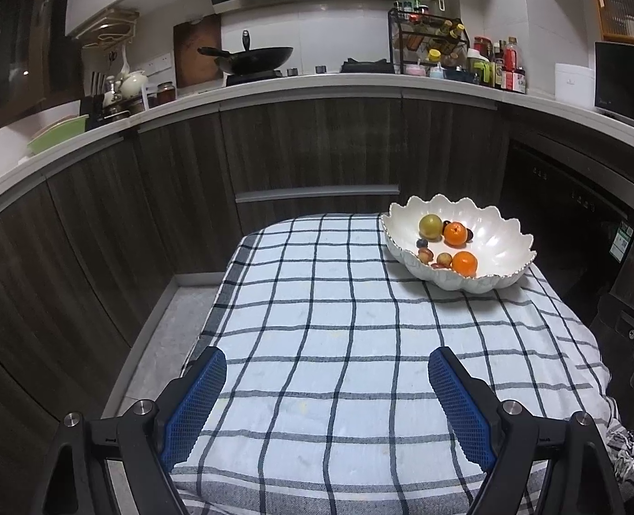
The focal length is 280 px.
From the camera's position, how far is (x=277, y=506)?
0.18 meters

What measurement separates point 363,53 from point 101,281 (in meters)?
1.47

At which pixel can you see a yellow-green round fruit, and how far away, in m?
(431, 226), 0.509 m

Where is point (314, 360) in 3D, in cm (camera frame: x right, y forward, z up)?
(-0.4, 32.8, -12.5)

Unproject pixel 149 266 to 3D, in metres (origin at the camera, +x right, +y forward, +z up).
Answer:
(-0.679, 1.000, -0.029)

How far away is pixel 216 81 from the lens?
1.18 metres

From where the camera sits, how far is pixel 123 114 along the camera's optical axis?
1.09 meters

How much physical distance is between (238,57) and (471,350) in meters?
1.14

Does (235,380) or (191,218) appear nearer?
(235,380)

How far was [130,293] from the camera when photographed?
2.845 ft

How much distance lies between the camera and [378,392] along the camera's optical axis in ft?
0.93

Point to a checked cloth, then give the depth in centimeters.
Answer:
[330,328], 37.2 centimeters

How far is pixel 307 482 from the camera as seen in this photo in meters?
0.20

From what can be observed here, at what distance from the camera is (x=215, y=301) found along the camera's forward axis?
421 mm

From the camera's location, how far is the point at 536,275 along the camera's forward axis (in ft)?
1.34

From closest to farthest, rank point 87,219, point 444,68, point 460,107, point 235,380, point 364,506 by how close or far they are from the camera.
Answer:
point 364,506
point 235,380
point 87,219
point 460,107
point 444,68

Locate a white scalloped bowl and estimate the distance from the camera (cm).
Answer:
[500, 245], 46.4 cm

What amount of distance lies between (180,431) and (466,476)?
0.27 meters

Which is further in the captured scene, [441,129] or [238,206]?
[238,206]

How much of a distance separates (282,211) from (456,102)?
73.0cm
